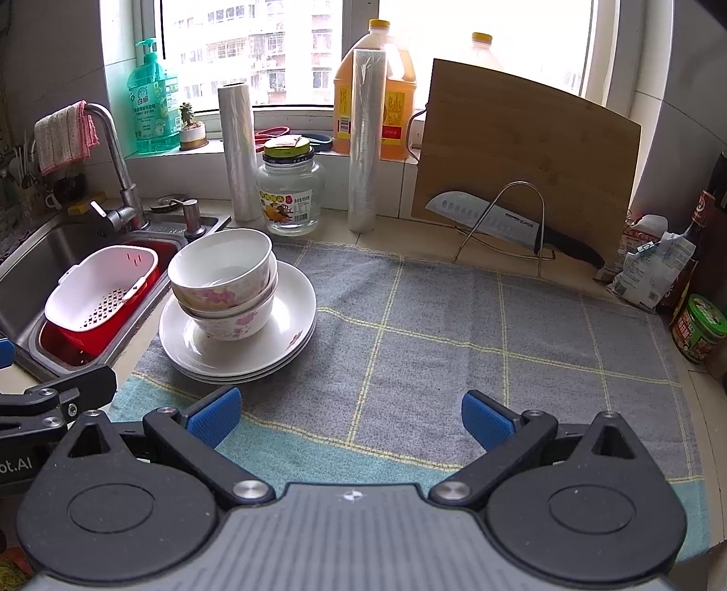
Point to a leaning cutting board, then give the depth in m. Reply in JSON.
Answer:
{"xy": [525, 165], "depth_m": 0.445}

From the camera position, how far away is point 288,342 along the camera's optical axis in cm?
35.3

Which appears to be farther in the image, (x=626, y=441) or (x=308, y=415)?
(x=308, y=415)

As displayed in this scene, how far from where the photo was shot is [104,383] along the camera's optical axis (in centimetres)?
11.7

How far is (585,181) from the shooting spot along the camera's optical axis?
1.411 feet

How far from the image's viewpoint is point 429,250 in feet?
1.783

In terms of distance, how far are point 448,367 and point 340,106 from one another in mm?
450

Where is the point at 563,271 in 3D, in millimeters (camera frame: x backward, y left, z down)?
(-529, -352, -45)

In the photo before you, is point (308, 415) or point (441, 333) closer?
point (308, 415)

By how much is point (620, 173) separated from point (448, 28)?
397mm

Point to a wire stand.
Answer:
(541,205)

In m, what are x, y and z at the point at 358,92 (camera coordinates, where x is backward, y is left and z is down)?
(-0.428, 0.005, -0.289)

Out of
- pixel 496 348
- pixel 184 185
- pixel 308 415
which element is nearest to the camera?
pixel 308 415

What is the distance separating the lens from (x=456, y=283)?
0.483 metres

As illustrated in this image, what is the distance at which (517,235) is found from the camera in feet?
1.579

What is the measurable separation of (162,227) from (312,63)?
0.457 meters

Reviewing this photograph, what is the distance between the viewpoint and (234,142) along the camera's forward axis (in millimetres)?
500

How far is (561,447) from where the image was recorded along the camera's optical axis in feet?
0.237

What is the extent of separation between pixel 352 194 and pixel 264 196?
0.141 metres
